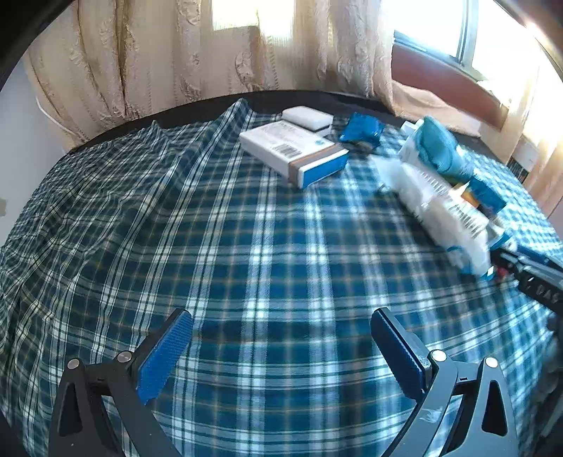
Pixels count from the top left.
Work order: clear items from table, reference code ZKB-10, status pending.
**Question:** Which sits further from the lens, the flat white case at column 308, row 117 or the spot at column 411, row 380?
**Answer:** The flat white case at column 308, row 117 is farther.

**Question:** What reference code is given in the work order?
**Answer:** The reference code is ZKB-10.

**Question:** What's the depth to the small blue packet at column 360, row 129, in centimeters?
**Answer:** I'd say 23.0 centimetres.

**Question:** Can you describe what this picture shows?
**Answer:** A table covered with a dark plaid cloth has a white and blue box and a cluster of mostly white and blue items toward its far side, with curtains behind and dark gripper parts in the foreground.

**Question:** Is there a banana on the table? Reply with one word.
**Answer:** No

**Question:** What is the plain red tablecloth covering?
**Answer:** The tablecloth is not plain red but dark blue plaid, and it covers a table.

